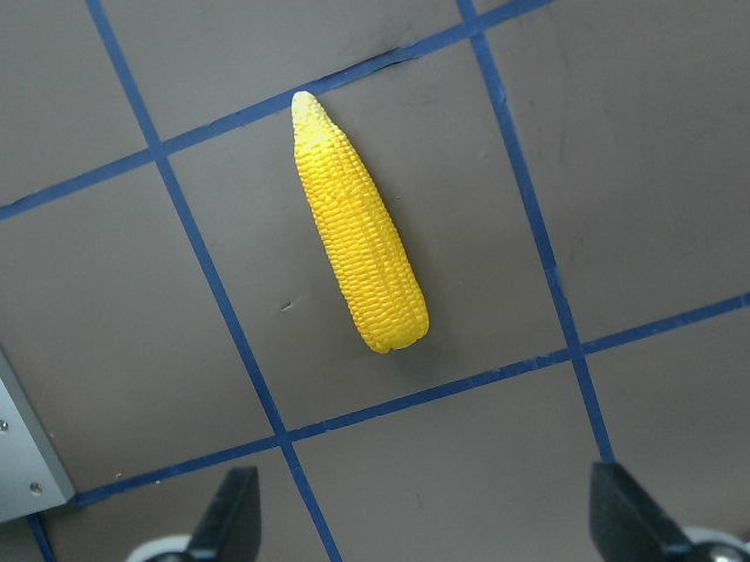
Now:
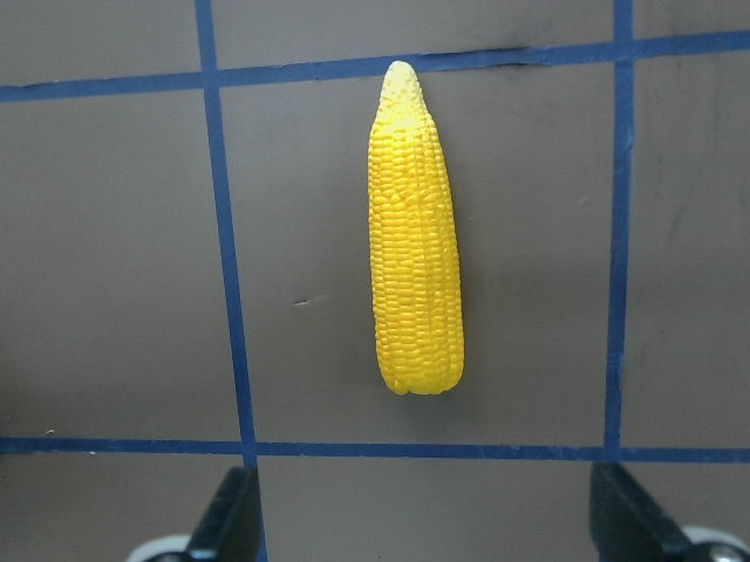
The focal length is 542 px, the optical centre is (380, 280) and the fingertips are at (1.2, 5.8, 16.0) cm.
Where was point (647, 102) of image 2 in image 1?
[506, 61]
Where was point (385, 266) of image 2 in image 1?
[339, 255]
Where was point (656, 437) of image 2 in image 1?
[609, 326]
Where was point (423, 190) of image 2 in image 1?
[348, 186]
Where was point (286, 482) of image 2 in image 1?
[323, 458]
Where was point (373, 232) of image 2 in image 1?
[321, 231]
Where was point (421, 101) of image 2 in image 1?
[325, 117]
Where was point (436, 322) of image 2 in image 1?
[392, 286]
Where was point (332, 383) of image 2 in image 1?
[330, 363]
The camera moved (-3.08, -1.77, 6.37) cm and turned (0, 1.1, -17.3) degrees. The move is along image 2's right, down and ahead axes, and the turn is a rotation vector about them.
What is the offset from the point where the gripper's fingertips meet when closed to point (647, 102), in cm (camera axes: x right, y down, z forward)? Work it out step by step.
Same point in image 1: (506, 61)
Lens distortion: small
Without the rotation = (506, 61) rotated by (0, -1.1, 17.3) degrees = (554, 108)
Shift in x = 554 - 647 = -93 px
Pixels from centre = 554 - 380 = 174 px
Depth = (focal length · move right - pixels from centre · move ahead) / shift = (542 · (-3.08) - 174 · 6.37) / (-93) = (-1669.36 - 1108.38) / (-93) = -2777.74 / (-93) = 29.9 cm
Right of the camera = (x - centre x) · depth / focal length = (647 - 380) · 29.9 / 542 = 14.7 cm
Down from the camera = (y - centre y) · depth / focal length = (102 - 280) · 29.9 / 542 = -9.8 cm
From the fingertips = (right, down, depth) - fingertips = (14.7, -9.8, 29.9) - (1.2, 5.8, 16.0) = (13.5, -15.6, 13.9) cm
Would the fingertips close on that exact spot? no
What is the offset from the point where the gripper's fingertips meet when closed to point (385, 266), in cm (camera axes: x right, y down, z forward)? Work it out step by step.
Same point in image 1: (339, 255)
Lens distortion: small
Without the rotation = (339, 255) rotated by (0, -1.1, 17.3) degrees = (338, 242)
Shift in x = 338 - 385 = -47 px
Pixels from centre = 338 - 380 = -42 px
Depth = (focal length · move right - pixels from centre · move ahead) / shift = (542 · (-3.08) - (-42) · 6.37) / (-47) = (-1669.36 - (-267.54)) / (-47) = -1401.82 / (-47) = 29.8 cm
Right of the camera = (x - centre x) · depth / focal length = (385 - 380) · 29.8 / 542 = 0.3 cm
Down from the camera = (y - centre y) · depth / focal length = (266 - 280) · 29.8 / 542 = -0.8 cm
From the fingertips = (right, down, depth) - fingertips = (0.3, -0.8, 29.8) - (1.2, 5.8, 16.0) = (-0.9, -6.6, 13.8) cm
Would the fingertips close on that exact spot? no
